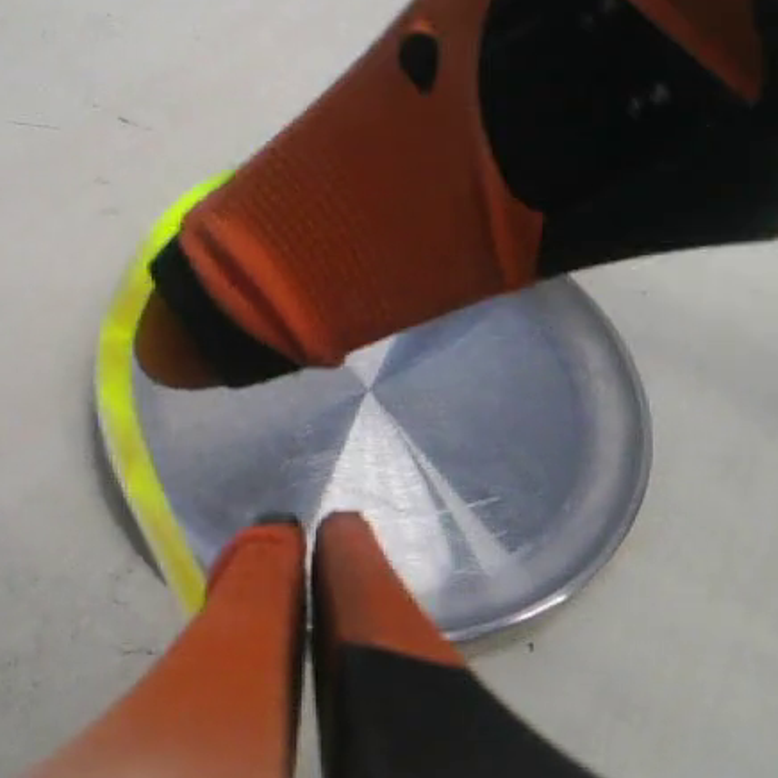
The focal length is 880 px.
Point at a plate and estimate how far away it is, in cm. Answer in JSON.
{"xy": [541, 454], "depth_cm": 42.1}
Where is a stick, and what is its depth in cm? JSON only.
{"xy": [106, 375], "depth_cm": 42.0}
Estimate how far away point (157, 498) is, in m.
0.386
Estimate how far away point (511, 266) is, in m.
0.166
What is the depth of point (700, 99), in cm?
14.1
